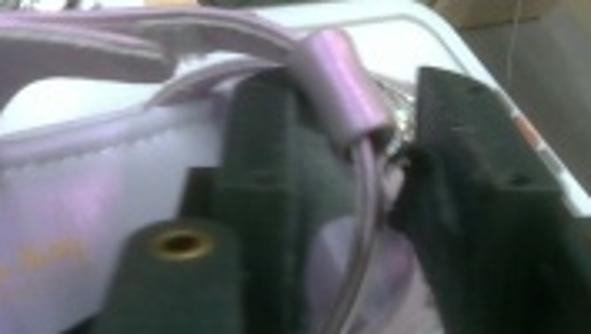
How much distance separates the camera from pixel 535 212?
0.246 feet

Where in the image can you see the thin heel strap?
[342, 95]

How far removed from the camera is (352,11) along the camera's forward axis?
247 mm

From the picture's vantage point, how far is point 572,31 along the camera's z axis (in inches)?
85.46

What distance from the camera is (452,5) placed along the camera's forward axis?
1.746 metres
